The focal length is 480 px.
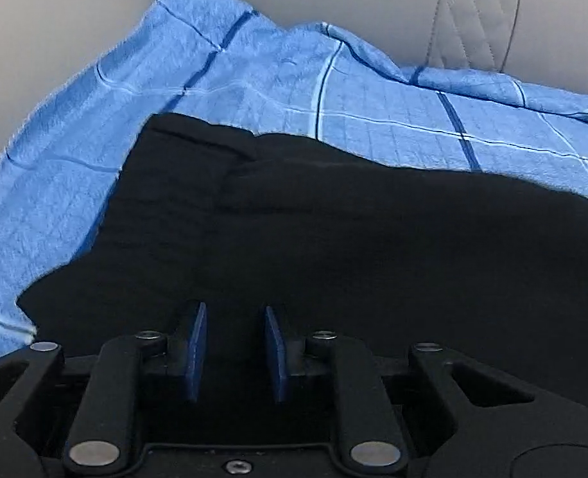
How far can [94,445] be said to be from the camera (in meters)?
0.061

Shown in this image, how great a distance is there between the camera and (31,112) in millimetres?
268

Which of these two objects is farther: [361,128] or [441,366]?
[361,128]

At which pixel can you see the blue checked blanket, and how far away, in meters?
[305,95], 0.349 meters

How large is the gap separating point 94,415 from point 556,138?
392mm

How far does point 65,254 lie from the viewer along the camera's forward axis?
0.689 ft

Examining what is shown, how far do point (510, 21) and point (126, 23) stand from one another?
37.3cm

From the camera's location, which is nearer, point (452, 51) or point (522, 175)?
point (522, 175)

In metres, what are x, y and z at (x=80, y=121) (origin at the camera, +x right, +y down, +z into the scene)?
(-0.142, -0.078, 0.290)

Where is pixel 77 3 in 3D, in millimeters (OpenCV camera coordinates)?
(-174, -191, 325)

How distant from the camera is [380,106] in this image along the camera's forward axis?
1.158 feet

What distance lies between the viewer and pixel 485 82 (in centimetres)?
40.8

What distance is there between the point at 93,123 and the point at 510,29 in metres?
0.402

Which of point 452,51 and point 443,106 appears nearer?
point 443,106

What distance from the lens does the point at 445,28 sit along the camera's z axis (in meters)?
0.429

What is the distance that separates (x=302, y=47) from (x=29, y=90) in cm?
25.8

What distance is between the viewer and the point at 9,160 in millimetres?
249
